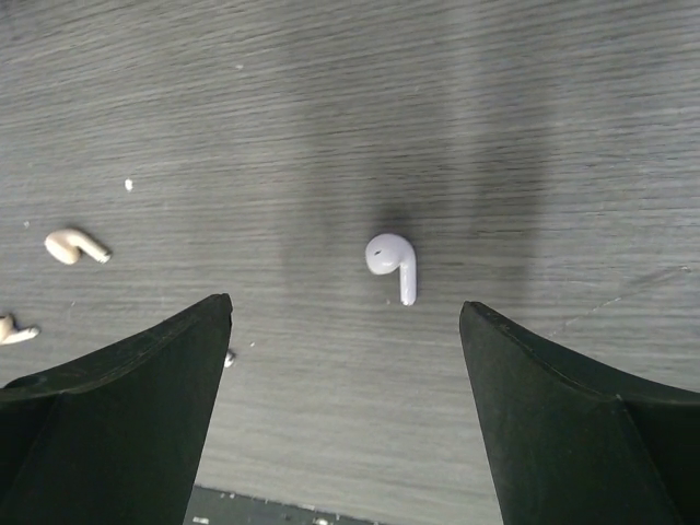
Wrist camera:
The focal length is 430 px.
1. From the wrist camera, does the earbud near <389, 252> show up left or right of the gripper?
Right
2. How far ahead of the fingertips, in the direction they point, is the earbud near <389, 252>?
2.6 centimetres
